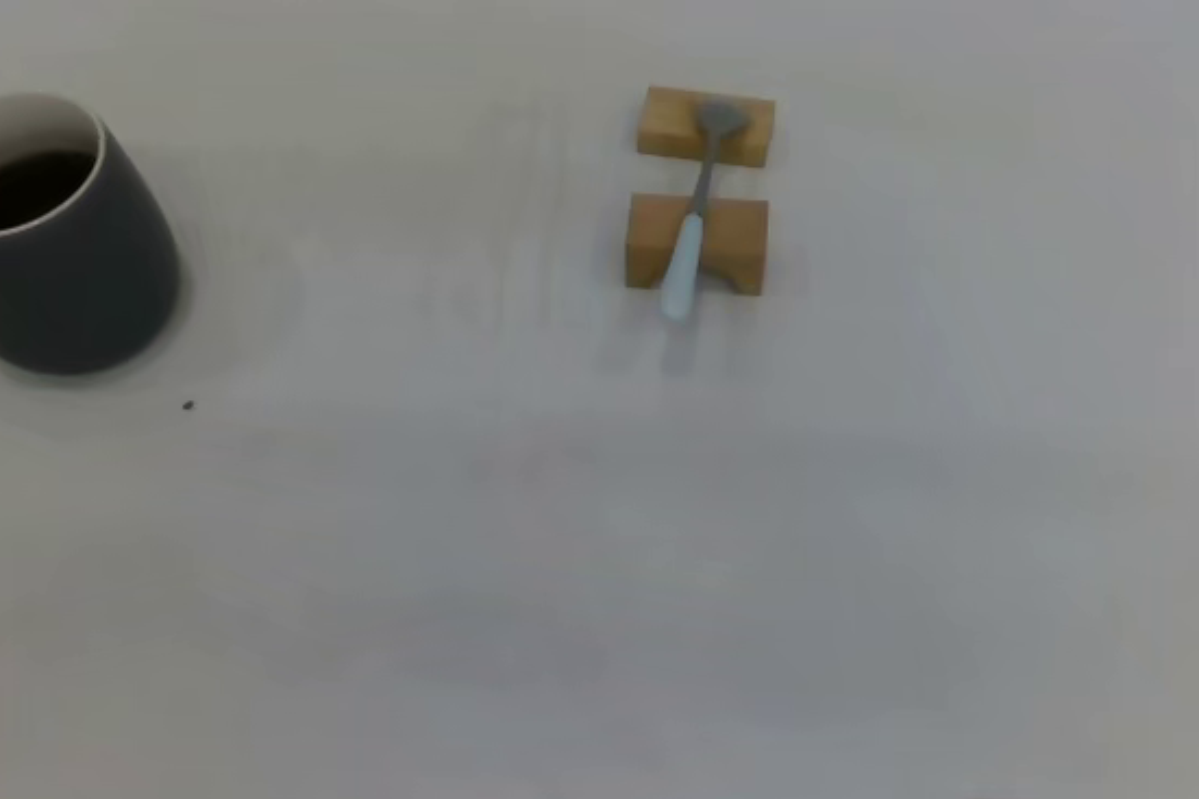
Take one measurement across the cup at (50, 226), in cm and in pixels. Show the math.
Real span ≈ 11.1 cm
Edge pixels: (50, 96), (50, 373)
Span in pixels = 373 - 96 = 277 px
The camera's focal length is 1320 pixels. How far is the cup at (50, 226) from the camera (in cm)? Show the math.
Depth = focal length × real span / span in pixels = 1320 × 11.1 / 277 = 52.9 cm
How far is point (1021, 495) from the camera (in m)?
0.53
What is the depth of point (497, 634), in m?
0.50
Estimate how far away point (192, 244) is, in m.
0.60
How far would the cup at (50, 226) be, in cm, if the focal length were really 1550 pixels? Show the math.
Depth = focal length × real span / span in pixels = 1550 × 11.1 / 277 = 62.1 cm
